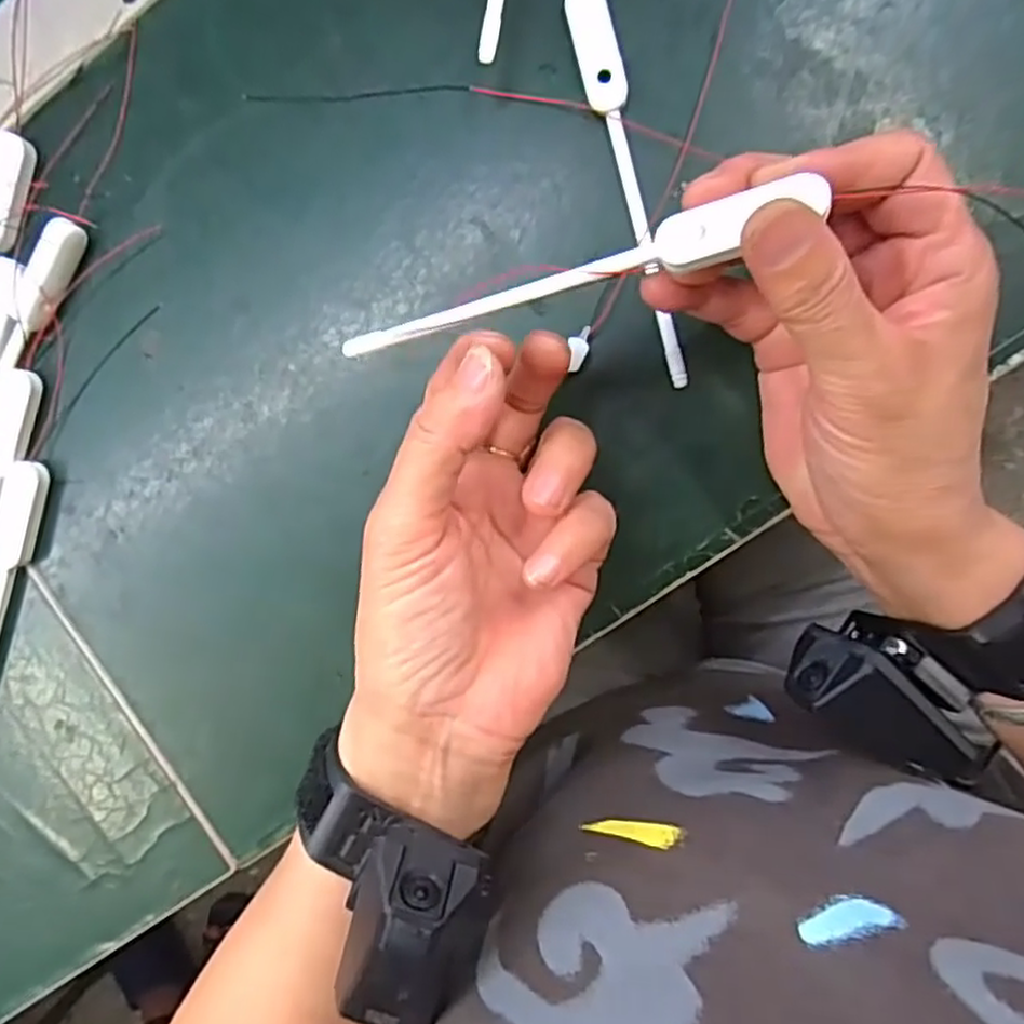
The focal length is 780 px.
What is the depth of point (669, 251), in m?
0.225
